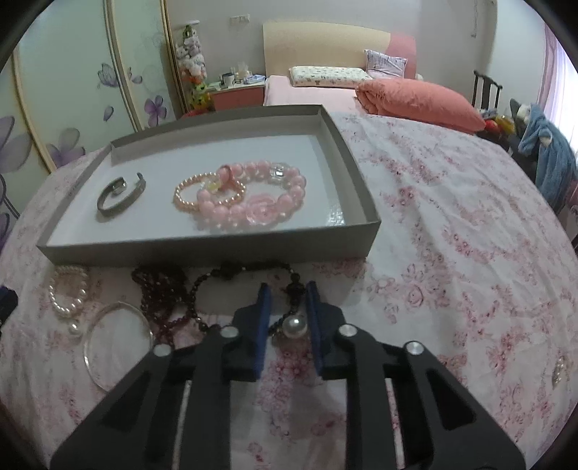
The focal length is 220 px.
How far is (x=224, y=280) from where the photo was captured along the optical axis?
13.8 centimetres

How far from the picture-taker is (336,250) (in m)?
0.134

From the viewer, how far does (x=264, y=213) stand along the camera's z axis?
0.526 ft

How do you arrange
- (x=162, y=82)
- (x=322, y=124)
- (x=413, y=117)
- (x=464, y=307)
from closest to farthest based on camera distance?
(x=464, y=307)
(x=322, y=124)
(x=413, y=117)
(x=162, y=82)

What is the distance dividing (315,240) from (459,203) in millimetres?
174

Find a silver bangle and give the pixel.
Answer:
(116, 344)

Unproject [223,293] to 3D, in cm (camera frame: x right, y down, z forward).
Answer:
(-4.0, 3.6, 13.2)

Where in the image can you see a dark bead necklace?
(173, 297)

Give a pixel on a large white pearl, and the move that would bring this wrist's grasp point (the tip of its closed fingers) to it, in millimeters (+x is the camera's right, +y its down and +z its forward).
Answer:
[294,325], offset (3, 10, -19)

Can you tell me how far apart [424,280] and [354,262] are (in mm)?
53

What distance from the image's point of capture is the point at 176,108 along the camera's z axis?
66.61 inches

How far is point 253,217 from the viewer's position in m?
0.158

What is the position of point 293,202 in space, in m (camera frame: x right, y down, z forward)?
(0.004, -0.025, 0.166)

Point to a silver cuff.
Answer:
[121,197]

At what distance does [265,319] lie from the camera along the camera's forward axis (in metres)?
0.092

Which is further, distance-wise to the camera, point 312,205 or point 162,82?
point 162,82

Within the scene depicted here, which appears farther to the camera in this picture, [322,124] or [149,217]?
[322,124]

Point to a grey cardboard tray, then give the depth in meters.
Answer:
(202, 249), 0.123 meters

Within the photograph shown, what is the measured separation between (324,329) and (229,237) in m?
0.068

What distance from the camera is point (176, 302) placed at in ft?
0.408

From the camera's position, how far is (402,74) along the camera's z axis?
58.04 inches

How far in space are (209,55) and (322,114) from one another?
6.907 ft

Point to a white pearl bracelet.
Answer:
[69, 293]
